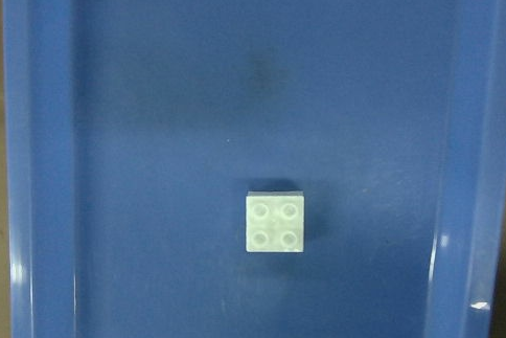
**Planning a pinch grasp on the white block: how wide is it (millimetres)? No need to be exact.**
35 mm.

